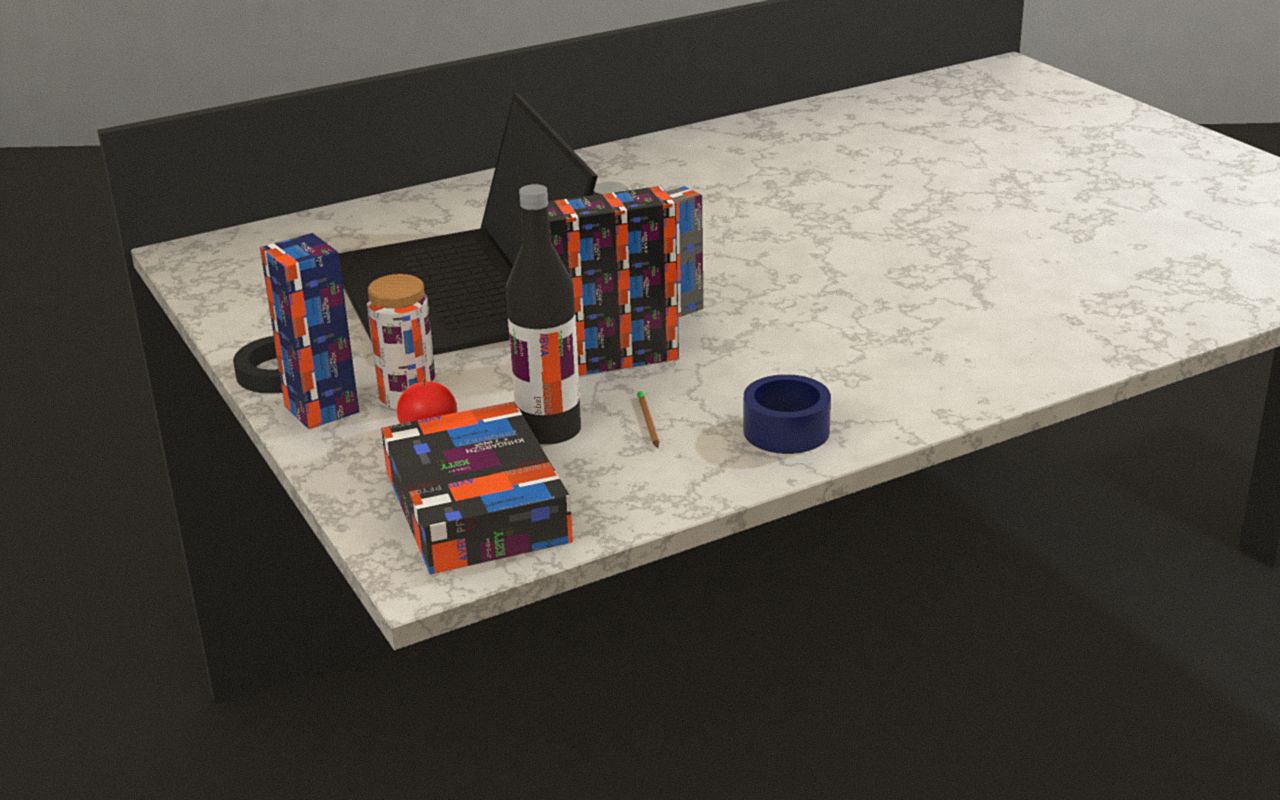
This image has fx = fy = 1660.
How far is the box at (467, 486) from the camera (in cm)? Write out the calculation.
Physical size ≈ 16.6 cm
Edge pixels: (399, 502), (552, 468)
Size in pixels = √((552 - 399)² + (502 - 468)²) = 157 px
Distance = focal length · physical size / size in pixels = 1660 · 16.6 / 157 = 175.5 cm
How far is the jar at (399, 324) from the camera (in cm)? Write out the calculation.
Physical size ≈ 13.4 cm
Edge pixels: (394, 275), (407, 387)
Size in pixels = √((407 - 394)² + (387 - 275)²) = 113 px
Distance = focal length · physical size / size in pixels = 1660 · 13.4 / 113 = 196.8 cm
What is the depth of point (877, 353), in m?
2.084
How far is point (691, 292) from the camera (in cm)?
218.1
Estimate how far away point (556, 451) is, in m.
1.902
